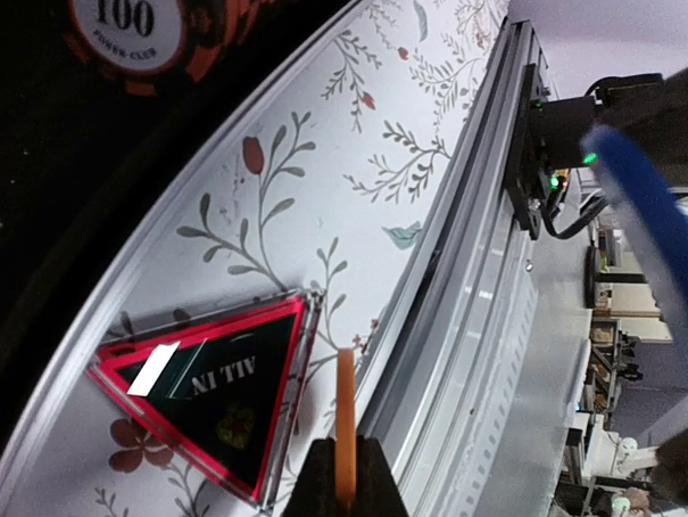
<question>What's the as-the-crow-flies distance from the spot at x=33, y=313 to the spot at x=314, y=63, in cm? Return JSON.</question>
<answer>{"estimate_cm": 11.2}</answer>
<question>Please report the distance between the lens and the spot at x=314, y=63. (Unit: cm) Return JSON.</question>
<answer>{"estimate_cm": 12.0}</answer>
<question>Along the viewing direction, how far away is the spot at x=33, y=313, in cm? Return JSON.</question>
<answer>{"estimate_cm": 4.3}</answer>
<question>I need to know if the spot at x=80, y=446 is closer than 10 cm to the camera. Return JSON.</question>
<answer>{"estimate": true}</answer>
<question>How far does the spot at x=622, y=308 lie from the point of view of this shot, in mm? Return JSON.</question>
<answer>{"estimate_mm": 3366}</answer>
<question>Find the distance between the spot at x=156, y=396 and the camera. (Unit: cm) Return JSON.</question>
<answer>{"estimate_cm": 7.8}</answer>
